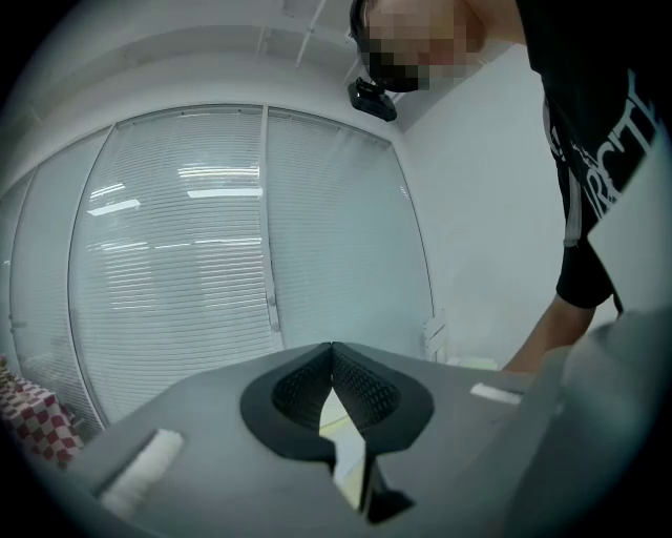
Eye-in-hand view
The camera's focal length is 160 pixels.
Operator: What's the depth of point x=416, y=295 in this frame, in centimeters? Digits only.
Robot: 104.5
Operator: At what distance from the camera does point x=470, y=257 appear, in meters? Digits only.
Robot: 0.937
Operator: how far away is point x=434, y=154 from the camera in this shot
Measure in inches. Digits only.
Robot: 43.4
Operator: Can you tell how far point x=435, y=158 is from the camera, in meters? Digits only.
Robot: 1.101
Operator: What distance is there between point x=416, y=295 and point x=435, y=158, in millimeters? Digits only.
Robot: 1217
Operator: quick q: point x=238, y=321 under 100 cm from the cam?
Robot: yes
